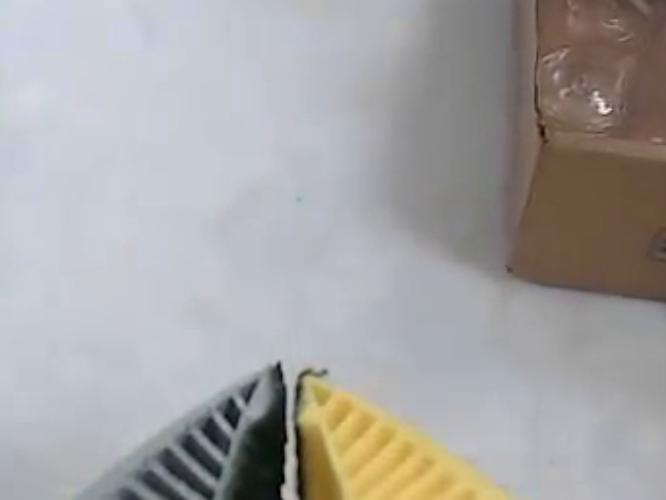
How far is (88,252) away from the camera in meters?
0.251

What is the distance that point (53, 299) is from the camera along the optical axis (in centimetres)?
24.1

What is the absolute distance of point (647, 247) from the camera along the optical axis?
217 mm

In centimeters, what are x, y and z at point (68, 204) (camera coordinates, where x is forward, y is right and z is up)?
(26.2, -7.8, 1.4)

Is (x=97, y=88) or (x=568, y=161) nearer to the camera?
(x=568, y=161)

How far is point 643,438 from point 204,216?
5.28 inches

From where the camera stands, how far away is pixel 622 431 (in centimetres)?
21.1

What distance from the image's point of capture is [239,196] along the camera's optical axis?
0.861 ft

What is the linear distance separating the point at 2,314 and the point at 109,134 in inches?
2.76

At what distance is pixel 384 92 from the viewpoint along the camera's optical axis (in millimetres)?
288

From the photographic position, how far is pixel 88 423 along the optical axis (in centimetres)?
21.8

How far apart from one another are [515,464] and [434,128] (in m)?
0.113

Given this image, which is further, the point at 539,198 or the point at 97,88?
the point at 97,88

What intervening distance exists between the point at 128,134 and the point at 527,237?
0.132 m

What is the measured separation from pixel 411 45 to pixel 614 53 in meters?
0.068

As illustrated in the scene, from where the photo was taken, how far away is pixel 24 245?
253mm

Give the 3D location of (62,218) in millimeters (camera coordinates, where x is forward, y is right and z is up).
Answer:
(259, -79, 9)

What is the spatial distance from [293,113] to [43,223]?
8.5 centimetres

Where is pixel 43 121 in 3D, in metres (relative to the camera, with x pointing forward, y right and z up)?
(0.284, -0.093, 0.042)

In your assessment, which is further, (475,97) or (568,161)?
(475,97)

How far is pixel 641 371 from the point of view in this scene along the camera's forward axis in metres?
0.221
